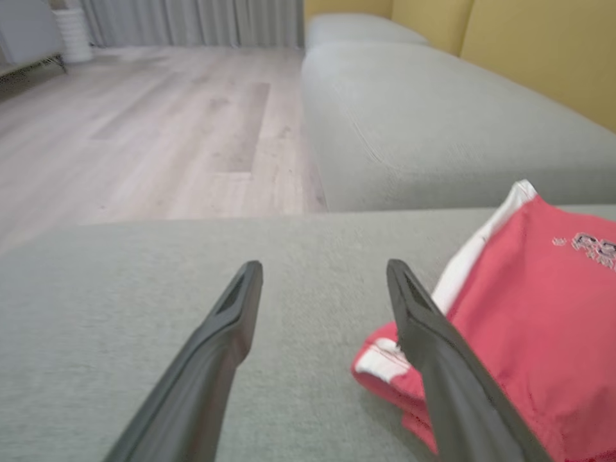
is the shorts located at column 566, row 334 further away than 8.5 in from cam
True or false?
False

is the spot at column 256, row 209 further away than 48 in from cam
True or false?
False

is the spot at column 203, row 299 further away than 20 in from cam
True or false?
False

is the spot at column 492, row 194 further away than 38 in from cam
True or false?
False

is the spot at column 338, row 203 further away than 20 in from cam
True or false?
True

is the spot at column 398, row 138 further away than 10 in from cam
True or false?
True

